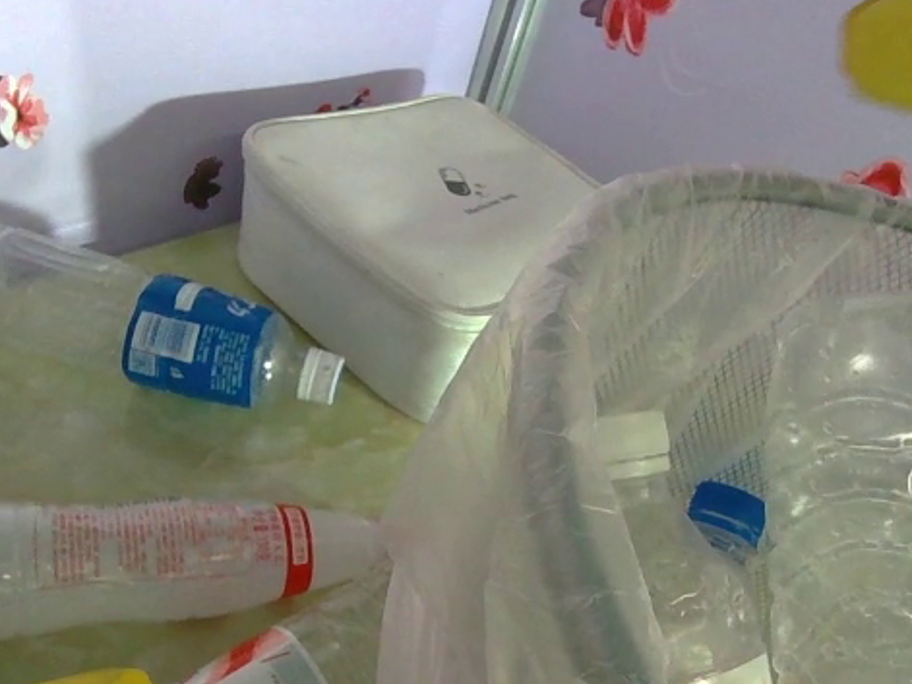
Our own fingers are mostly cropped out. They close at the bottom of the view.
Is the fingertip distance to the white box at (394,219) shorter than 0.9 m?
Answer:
yes
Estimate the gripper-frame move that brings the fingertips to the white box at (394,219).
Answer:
left: 3.7 in; down: 2.0 in; forward: 16.4 in
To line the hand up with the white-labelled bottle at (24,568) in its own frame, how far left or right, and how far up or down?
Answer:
left: 7.9 in; down: 4.8 in
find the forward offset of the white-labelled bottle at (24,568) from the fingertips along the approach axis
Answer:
6.2 in
